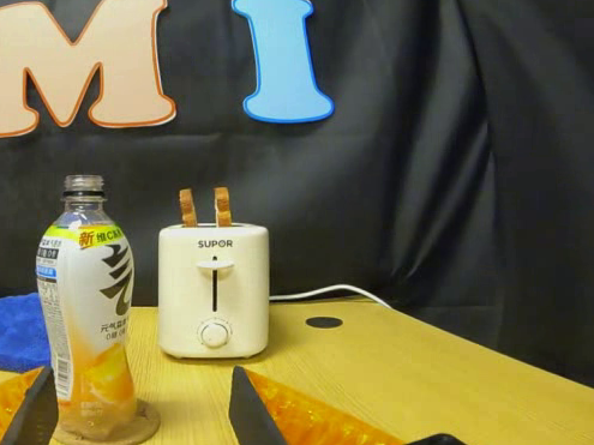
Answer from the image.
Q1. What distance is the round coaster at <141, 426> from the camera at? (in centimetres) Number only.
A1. 26.7

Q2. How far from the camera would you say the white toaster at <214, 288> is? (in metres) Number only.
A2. 0.450

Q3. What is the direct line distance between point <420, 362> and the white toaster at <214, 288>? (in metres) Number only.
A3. 0.291

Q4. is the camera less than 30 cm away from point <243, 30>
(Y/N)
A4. N

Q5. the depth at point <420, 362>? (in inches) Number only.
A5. 18.0

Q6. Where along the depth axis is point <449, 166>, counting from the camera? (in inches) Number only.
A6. 32.4

